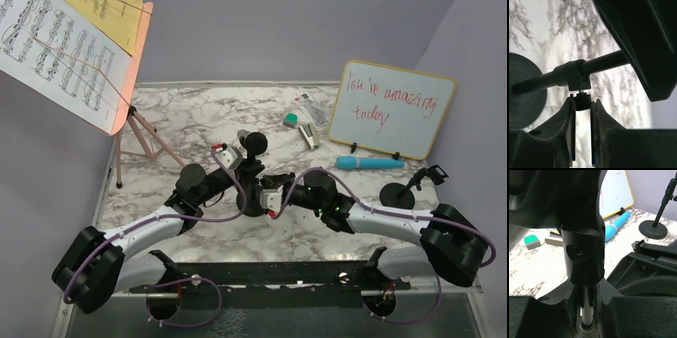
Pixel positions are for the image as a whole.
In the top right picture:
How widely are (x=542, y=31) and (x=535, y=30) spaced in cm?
1.4

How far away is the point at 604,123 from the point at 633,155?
0.185ft

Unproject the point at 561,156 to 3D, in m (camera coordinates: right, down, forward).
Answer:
(-0.012, 0.028, 0.062)

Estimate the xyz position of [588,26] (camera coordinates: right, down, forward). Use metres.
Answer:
(-0.011, -0.148, 0.413)

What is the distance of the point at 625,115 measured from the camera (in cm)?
48.4

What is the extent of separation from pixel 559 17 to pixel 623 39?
282mm

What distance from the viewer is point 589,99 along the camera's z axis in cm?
14.3

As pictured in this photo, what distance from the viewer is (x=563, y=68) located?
14.8 centimetres

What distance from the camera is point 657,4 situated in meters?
0.080

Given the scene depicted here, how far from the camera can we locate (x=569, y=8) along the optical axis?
367 millimetres

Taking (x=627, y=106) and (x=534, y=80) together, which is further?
(x=627, y=106)

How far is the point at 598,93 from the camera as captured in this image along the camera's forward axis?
39.8 centimetres

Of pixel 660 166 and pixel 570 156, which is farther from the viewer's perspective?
pixel 570 156

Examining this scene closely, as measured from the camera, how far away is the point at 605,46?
456 millimetres

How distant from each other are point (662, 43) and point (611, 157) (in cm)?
7.5

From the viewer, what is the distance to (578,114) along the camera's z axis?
0.338 metres

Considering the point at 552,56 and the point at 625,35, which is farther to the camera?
the point at 552,56
